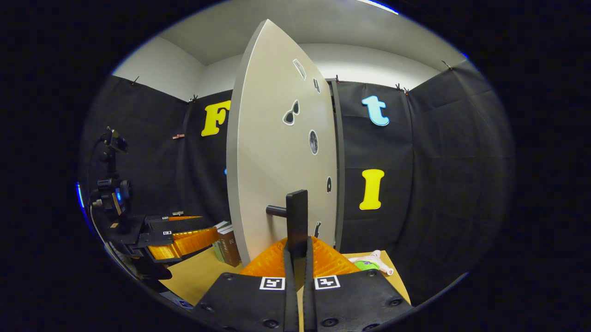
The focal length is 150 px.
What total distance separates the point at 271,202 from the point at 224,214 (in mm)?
903

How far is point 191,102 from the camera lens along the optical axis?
2.932 ft

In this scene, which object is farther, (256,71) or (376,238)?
(376,238)

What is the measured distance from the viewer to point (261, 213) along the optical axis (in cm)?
12.6

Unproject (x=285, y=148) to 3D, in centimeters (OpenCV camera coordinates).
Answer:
(-1.3, -2.7, 16.6)

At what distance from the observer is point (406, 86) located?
736 millimetres

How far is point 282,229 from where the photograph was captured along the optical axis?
149 mm

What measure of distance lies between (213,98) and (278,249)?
3.890 feet

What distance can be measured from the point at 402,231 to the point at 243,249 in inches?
43.73

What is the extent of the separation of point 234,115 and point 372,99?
0.99 m

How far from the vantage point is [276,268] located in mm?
82

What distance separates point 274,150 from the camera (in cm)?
15.0

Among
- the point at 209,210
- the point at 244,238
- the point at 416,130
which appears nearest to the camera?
the point at 244,238

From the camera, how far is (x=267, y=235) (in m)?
0.13

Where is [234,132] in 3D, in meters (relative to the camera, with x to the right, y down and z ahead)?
(-0.051, -0.034, 0.110)

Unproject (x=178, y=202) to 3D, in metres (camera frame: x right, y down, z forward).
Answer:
(-0.894, 0.280, 0.834)

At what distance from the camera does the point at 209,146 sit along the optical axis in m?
0.86

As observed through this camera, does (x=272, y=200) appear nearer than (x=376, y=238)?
Yes

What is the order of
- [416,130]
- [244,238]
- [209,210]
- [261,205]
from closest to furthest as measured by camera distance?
[244,238] < [261,205] < [416,130] < [209,210]

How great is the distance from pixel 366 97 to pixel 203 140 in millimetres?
1145

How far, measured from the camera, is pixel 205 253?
0.57 m
